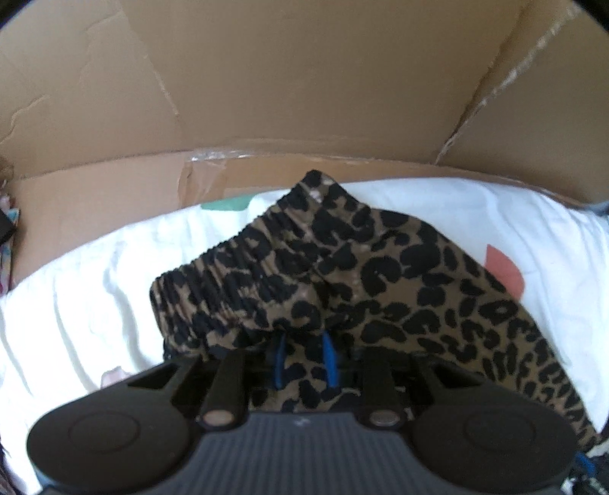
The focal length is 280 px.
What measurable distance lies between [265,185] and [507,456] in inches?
8.50

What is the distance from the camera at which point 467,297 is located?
0.151 m

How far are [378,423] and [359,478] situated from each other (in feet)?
0.048

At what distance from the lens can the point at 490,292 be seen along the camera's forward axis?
0.485ft

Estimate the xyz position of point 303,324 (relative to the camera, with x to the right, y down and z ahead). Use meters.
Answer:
(-0.001, 0.035, 0.144)

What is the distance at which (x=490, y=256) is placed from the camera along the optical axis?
0.171 m

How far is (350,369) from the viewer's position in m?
0.089

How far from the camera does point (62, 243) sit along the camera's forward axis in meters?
0.254

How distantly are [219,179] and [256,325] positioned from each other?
0.136 metres

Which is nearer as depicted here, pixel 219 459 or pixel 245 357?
pixel 219 459

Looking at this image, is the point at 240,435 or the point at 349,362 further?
the point at 349,362

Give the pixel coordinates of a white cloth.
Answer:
(95,274)

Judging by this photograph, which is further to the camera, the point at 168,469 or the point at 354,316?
the point at 354,316

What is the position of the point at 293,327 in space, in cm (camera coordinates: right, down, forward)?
(-0.6, 3.7, 14.4)

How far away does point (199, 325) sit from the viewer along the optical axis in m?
0.146

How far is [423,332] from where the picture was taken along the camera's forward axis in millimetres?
149

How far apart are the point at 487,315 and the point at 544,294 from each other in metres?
0.076

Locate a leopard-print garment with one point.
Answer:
[381, 274]

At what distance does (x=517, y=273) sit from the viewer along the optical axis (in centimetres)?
16.7
